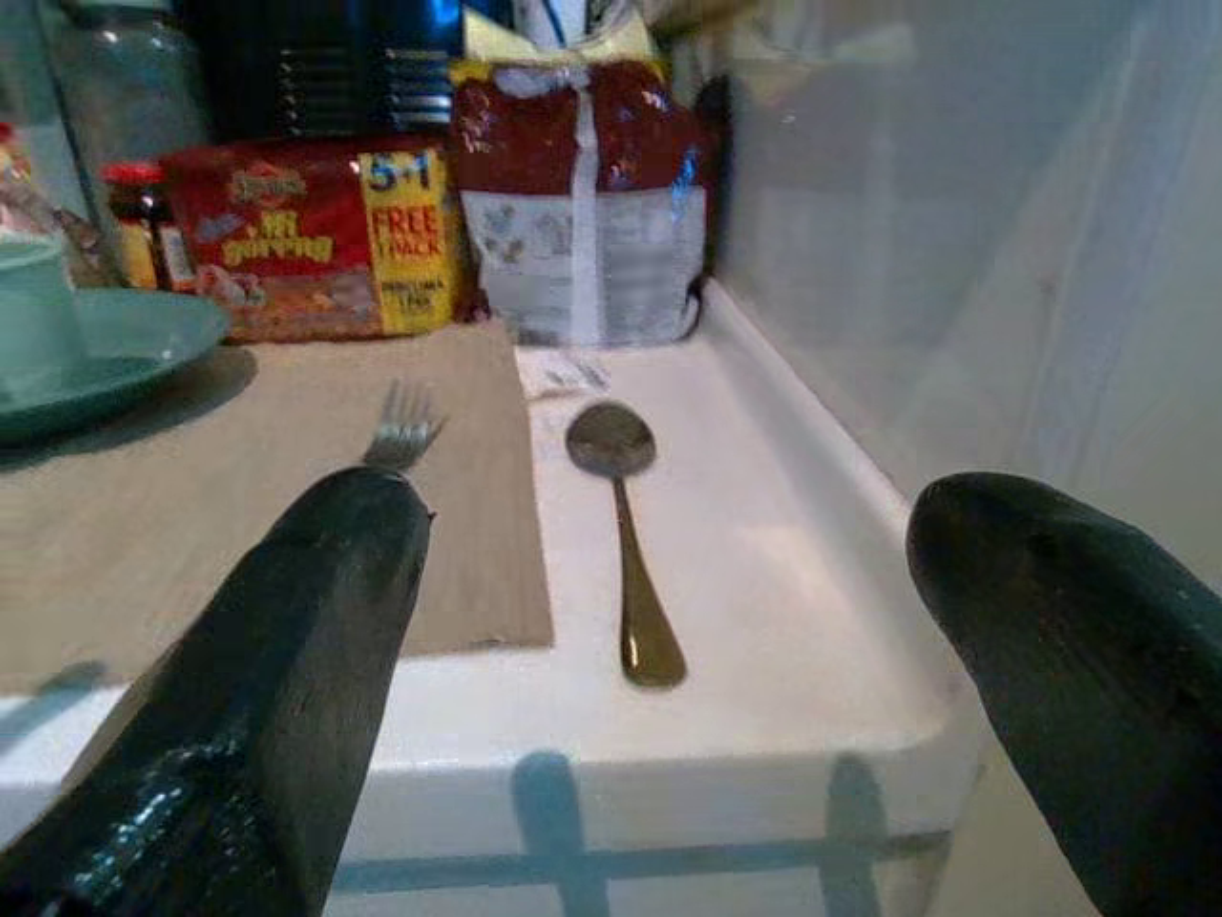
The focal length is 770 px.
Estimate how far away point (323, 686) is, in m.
0.068
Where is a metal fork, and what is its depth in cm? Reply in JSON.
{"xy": [409, 425], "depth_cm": 37.6}
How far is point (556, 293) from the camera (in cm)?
49.4
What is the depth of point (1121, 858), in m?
0.068
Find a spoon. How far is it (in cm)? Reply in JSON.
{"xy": [608, 440], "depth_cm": 36.1}
